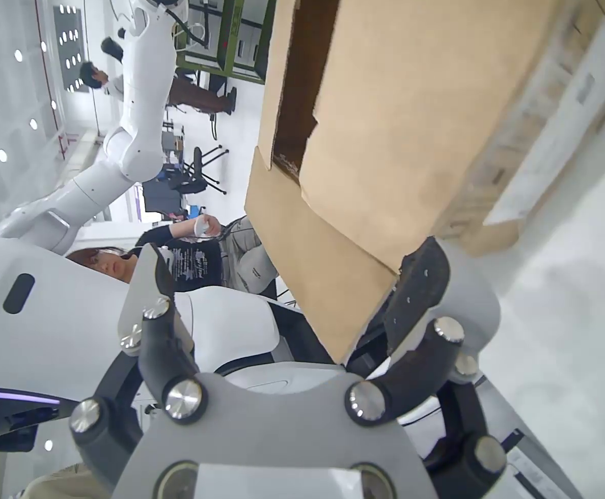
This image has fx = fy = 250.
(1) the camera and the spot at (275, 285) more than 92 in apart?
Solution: no
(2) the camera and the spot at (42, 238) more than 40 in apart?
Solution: no
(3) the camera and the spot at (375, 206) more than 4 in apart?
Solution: yes
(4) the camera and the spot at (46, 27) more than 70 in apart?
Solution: yes
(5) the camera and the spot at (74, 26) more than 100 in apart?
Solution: yes
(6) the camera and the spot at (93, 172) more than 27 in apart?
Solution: no
